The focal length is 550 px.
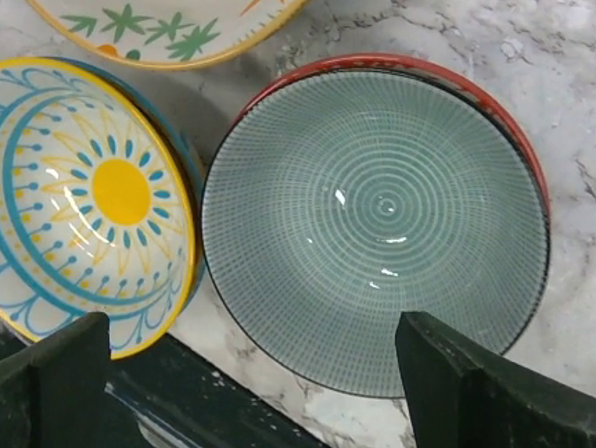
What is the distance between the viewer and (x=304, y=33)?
22.6 cm

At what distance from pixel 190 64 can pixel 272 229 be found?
72 millimetres

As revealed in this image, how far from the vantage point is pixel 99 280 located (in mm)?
254

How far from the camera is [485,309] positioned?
0.615 ft

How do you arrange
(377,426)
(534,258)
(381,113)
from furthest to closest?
(377,426) → (381,113) → (534,258)

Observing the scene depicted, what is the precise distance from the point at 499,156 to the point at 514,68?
0.205 ft

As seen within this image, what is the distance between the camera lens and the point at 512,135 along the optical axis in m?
0.153

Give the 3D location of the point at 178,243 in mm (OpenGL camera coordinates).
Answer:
(-53, -9, -240)

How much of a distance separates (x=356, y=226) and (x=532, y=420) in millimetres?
153

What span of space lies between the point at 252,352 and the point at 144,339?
8.7 centimetres

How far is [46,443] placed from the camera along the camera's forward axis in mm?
101

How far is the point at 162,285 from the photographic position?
233mm

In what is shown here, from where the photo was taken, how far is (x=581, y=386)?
25.1cm

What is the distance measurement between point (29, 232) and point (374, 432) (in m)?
0.205

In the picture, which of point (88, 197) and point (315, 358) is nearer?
point (315, 358)

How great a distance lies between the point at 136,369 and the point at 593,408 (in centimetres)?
28.8

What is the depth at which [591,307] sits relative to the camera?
0.774 ft

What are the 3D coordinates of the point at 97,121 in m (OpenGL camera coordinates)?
(-0.088, 0.045, -0.239)

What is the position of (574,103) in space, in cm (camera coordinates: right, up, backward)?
(10.3, 4.5, -20.9)

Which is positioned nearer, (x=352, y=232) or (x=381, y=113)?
(x=381, y=113)

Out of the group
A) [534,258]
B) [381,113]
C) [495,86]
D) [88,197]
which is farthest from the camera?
[88,197]

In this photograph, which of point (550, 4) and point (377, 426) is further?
point (377, 426)

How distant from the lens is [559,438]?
6.7cm
